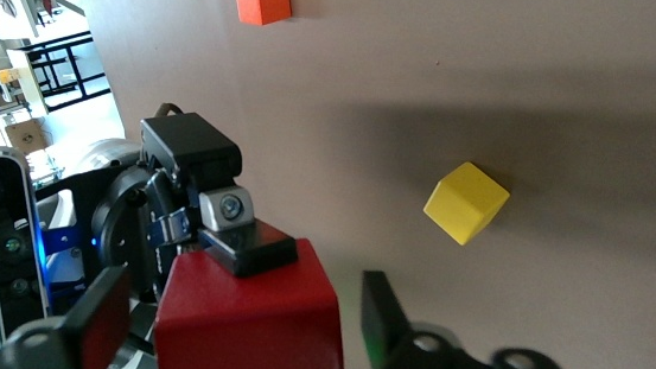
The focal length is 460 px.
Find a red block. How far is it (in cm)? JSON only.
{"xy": [243, 339], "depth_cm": 11.4}
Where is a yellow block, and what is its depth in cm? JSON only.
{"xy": [464, 201], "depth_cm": 42.0}
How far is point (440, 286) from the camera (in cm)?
55.0
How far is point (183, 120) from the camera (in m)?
0.213
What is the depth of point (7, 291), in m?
0.246
